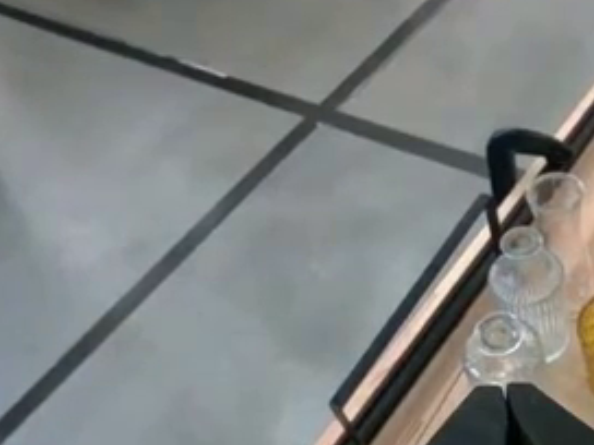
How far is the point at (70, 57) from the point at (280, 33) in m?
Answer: approx. 0.91 metres
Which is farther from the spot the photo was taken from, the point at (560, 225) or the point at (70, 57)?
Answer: the point at (70, 57)
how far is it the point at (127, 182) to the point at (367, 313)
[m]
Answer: approx. 1.07 metres
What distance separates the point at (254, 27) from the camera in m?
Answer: approx. 2.98 metres
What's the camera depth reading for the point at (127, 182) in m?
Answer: approx. 2.51 metres
